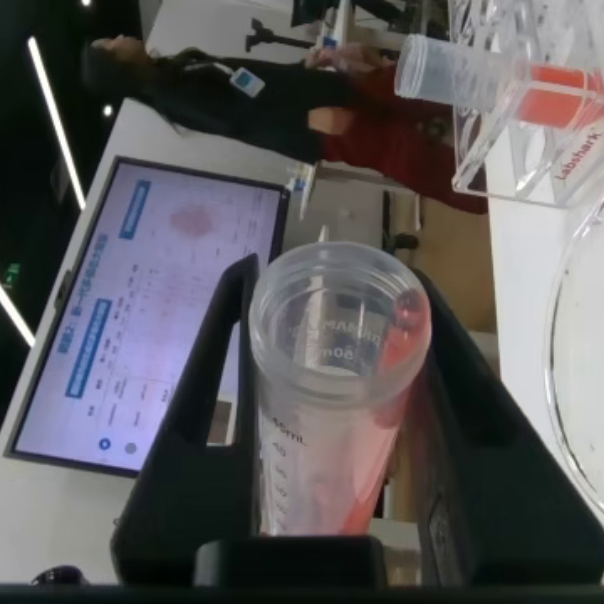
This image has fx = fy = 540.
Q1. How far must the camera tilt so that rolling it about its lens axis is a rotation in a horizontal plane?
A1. 85 degrees

